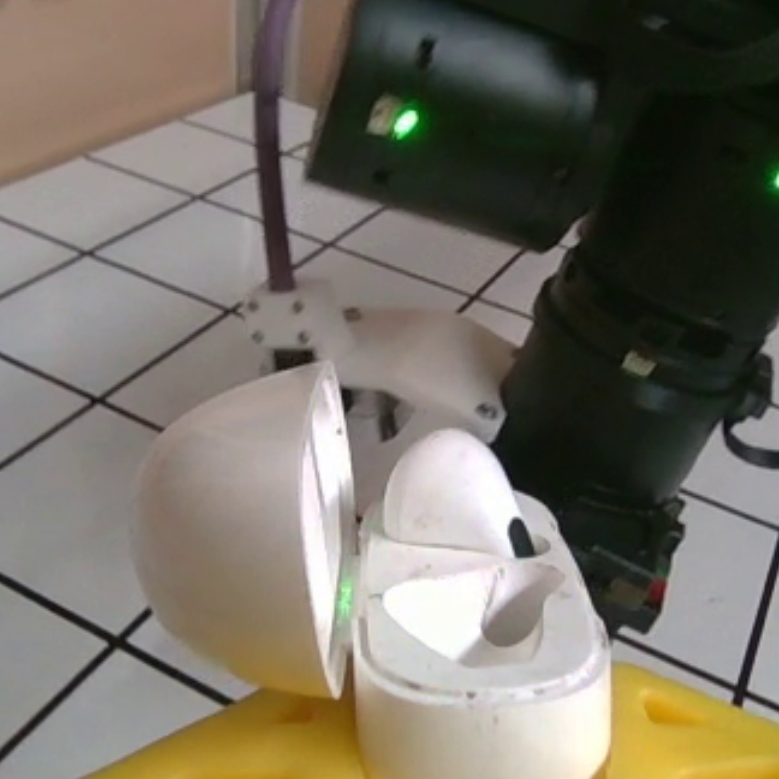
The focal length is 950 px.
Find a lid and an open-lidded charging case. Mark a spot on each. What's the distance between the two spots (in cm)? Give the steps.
Lid: pixel (246, 489), depth ≈ 6.8 cm
Open-lidded charging case: pixel (453, 604), depth ≈ 8.0 cm
Offset in the image plane ≈ 1.9 cm
Depth offset = 8.0 - 6.8 = 1.2 cm
Total distance = √(offset in the image plane² + depth offset²) = √(1.9² + 1.2²) = 2.2 cm
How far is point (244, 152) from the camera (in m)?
0.69
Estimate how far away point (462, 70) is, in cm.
19.1
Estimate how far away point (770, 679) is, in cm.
35.4
